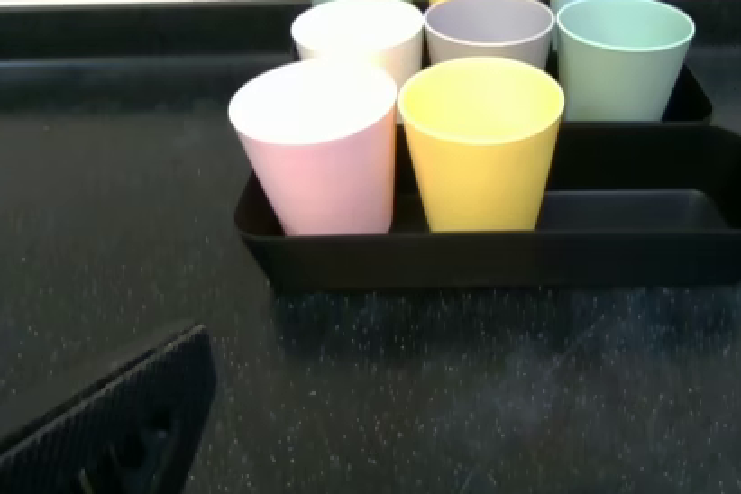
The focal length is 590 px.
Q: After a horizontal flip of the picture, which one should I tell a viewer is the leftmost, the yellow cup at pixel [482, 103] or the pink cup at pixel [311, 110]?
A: the yellow cup
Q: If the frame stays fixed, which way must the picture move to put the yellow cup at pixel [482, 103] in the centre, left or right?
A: left
